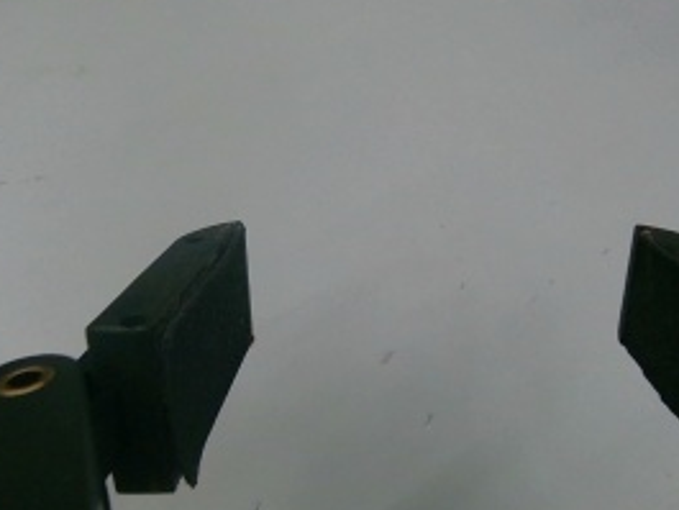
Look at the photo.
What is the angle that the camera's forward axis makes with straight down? 36°
